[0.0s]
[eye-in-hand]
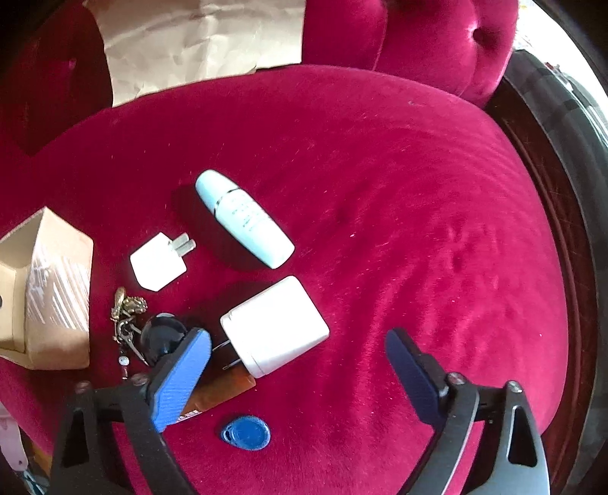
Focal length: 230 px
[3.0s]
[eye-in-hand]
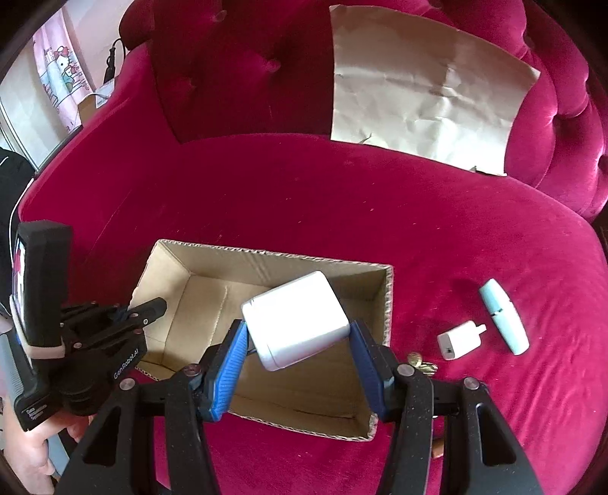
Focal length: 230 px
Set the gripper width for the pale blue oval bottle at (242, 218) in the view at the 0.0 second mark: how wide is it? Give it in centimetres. A grasp on the pale blue oval bottle at (242, 218) in the view at the 0.0 second mark requires a jaw opening of about 2.6 centimetres.
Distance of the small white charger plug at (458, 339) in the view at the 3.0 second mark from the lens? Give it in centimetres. The depth of the small white charger plug at (458, 339) in the view at the 3.0 second mark is 16.6 centimetres.
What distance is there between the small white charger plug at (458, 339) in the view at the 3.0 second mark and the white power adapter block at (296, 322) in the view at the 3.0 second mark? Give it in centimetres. In the real scene, the small white charger plug at (458, 339) in the view at the 3.0 second mark and the white power adapter block at (296, 322) in the view at the 3.0 second mark are separated by 15.4 centimetres, point to point.
